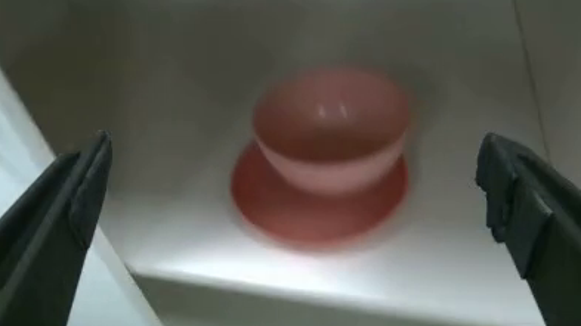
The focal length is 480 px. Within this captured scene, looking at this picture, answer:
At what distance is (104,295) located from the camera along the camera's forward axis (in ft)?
1.456

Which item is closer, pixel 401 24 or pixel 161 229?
pixel 161 229

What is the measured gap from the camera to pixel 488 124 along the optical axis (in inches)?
18.82

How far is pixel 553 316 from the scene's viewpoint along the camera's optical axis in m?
0.095

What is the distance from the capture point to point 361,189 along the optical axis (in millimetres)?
415

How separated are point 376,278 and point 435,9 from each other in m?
0.389

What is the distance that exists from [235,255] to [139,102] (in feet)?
0.852

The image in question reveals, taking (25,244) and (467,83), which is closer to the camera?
(25,244)

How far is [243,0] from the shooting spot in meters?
0.679

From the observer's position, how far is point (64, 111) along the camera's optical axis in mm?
590

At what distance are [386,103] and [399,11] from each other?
0.243 m

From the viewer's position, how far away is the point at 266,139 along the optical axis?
17.09 inches

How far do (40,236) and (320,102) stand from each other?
40.8cm

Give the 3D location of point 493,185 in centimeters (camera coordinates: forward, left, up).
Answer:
(11.7, -4.8, -0.5)

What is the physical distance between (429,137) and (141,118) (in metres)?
0.318

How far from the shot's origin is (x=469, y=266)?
0.376 meters

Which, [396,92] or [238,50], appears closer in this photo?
[396,92]

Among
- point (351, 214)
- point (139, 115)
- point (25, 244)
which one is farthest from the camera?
point (139, 115)

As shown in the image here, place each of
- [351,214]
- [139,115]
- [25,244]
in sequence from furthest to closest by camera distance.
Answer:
[139,115]
[351,214]
[25,244]

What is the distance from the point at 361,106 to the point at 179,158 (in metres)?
0.193

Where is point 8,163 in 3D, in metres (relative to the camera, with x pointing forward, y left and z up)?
(0.313, 0.191, 0.000)

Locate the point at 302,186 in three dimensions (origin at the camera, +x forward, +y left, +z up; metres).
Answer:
(0.417, -0.009, -0.021)

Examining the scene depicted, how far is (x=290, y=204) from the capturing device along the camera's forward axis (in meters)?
0.420
